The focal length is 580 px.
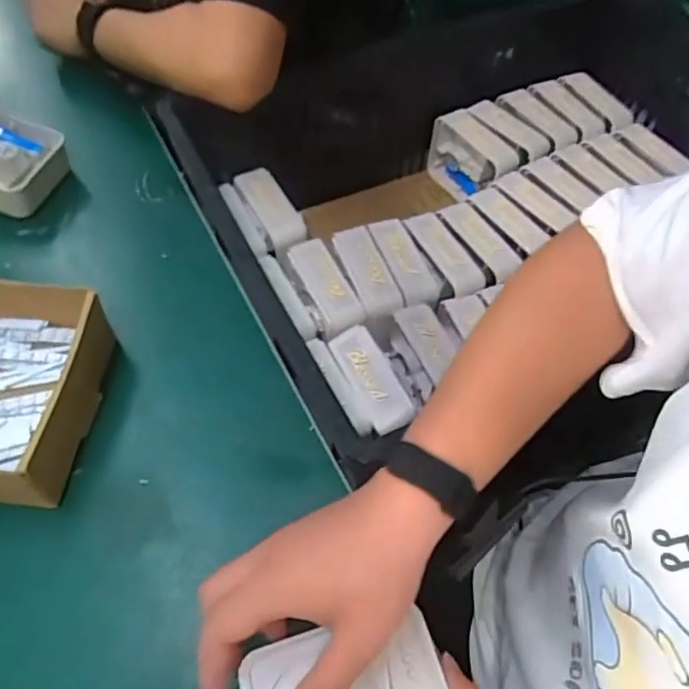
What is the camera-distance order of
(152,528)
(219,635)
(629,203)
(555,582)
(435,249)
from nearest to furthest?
(219,635) → (629,203) → (555,582) → (152,528) → (435,249)

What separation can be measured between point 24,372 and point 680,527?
0.515 m

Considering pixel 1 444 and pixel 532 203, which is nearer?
pixel 1 444

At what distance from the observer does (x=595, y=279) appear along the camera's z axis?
15.16 inches

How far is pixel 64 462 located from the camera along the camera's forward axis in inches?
18.76

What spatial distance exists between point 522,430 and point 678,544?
12.8 cm

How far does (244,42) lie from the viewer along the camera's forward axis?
59.7 centimetres

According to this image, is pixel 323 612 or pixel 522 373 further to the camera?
pixel 522 373

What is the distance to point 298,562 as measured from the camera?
1.101 feet

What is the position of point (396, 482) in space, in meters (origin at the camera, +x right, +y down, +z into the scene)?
(0.032, 0.084, 0.344)

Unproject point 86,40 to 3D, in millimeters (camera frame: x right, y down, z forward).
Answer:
(-299, -353, 718)

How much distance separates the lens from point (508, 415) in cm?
38.8

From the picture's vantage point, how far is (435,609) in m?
0.519

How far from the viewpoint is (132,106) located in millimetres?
759

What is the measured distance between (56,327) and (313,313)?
252 mm

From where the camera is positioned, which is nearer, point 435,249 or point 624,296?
point 624,296

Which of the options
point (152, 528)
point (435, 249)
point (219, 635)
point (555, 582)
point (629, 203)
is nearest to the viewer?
point (219, 635)

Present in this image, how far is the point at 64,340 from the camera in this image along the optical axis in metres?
0.542

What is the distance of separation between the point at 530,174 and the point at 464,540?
1.707ft

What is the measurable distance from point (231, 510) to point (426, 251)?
357mm

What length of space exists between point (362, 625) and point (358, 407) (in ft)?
0.806

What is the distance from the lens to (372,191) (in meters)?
0.836

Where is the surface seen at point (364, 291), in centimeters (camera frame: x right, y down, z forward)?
(2.3, -5.6, 62.5)
